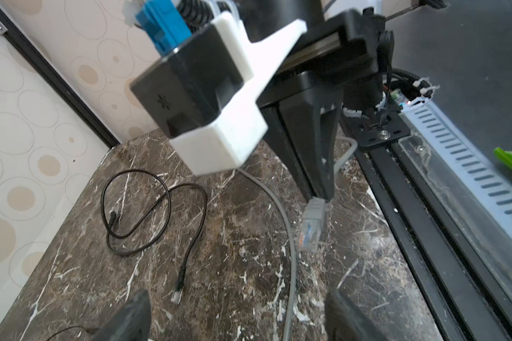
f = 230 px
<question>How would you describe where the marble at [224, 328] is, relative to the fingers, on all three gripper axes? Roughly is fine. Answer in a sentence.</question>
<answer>Seen from the gripper's frame, the fingertips reach the marble at [224, 328] by moving 1 cm left, 20 cm down and 11 cm forward.</answer>
